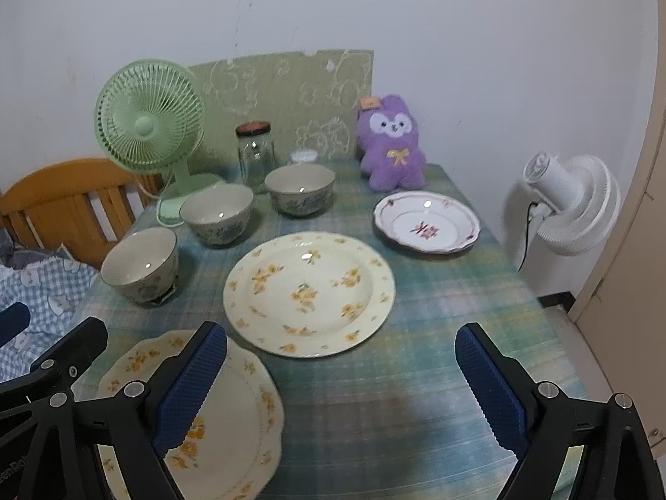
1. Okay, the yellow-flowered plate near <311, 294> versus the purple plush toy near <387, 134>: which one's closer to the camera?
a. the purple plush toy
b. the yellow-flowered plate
b
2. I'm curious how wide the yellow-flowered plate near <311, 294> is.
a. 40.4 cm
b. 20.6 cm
b
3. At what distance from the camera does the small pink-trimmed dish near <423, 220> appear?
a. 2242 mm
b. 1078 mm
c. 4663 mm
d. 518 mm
d
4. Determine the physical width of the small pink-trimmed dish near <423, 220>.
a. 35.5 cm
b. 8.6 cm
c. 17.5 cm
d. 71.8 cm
c
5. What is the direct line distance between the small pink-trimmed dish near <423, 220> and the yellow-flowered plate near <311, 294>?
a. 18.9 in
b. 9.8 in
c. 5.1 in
b
